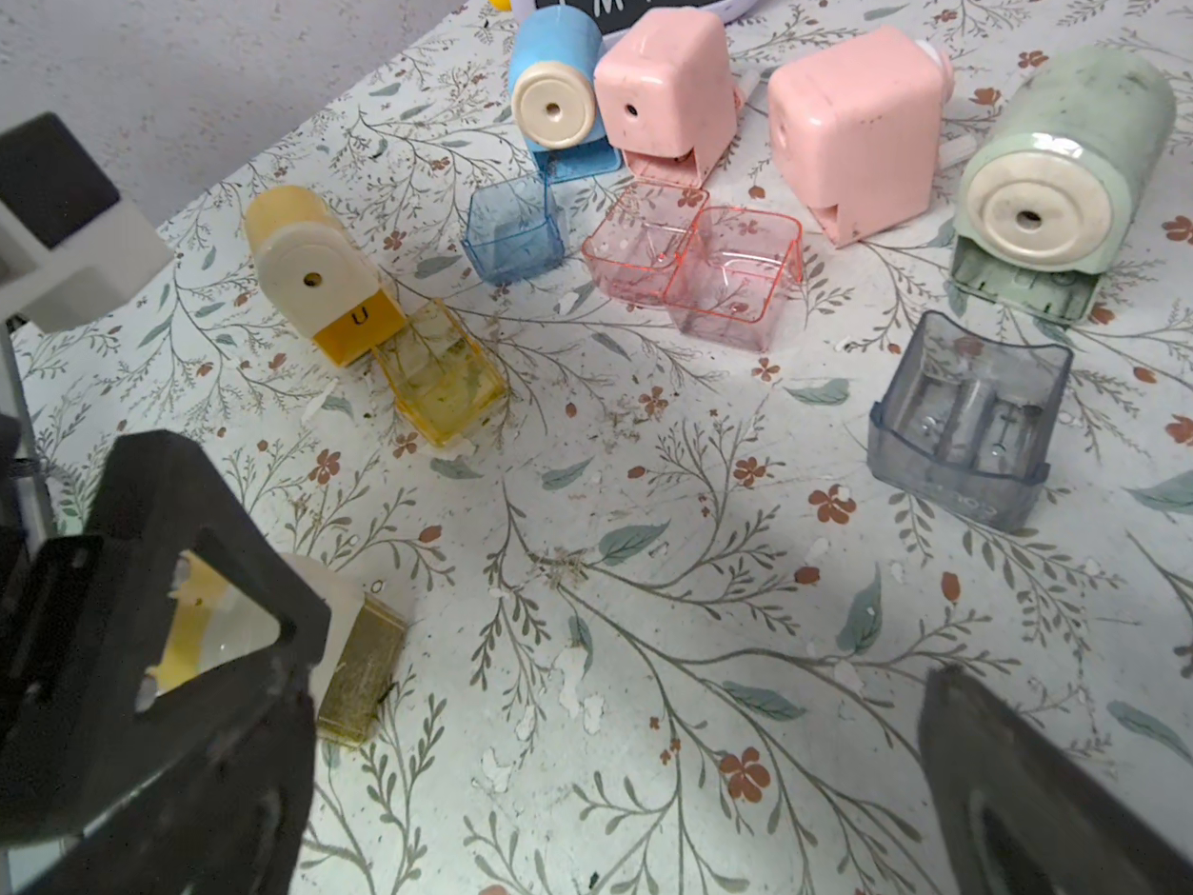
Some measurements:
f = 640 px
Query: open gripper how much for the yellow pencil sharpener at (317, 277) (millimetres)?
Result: Just about 48 mm.
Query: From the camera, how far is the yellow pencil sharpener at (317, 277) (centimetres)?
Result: 33.2 cm from the camera.
